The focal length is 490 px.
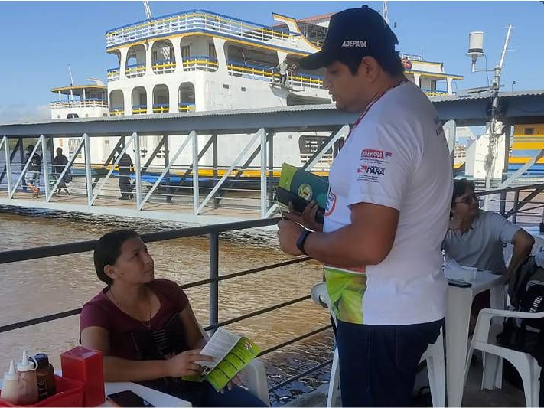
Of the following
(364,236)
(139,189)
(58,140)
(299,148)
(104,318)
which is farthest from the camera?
(58,140)

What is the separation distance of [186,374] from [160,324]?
287 mm

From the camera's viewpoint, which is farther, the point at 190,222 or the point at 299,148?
the point at 299,148

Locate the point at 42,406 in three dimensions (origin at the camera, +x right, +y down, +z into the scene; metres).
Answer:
(-0.57, 0.50, 1.21)

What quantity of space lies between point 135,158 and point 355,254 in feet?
43.4

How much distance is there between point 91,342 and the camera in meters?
1.68

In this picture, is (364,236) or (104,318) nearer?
(364,236)

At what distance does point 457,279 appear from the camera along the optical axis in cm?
255

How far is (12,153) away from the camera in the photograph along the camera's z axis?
19.1 metres

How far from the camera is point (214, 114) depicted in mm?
12441

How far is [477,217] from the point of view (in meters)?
3.02

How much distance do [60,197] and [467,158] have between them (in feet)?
63.6

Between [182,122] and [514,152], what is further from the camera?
[514,152]

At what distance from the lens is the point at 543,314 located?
2.24 m

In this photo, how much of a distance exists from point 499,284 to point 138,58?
897 inches

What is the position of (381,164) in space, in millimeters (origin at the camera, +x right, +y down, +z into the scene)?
(261, -93, 1167)

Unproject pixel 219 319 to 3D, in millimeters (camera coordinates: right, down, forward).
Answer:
(-728, 1615, 6834)

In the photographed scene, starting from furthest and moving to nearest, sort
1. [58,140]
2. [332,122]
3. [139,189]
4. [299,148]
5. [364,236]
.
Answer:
[58,140]
[299,148]
[139,189]
[332,122]
[364,236]

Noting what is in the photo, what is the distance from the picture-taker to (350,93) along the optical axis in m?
1.33

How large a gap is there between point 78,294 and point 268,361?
4371 millimetres

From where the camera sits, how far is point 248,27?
2176 centimetres

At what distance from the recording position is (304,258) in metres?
2.86

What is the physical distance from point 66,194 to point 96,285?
943cm
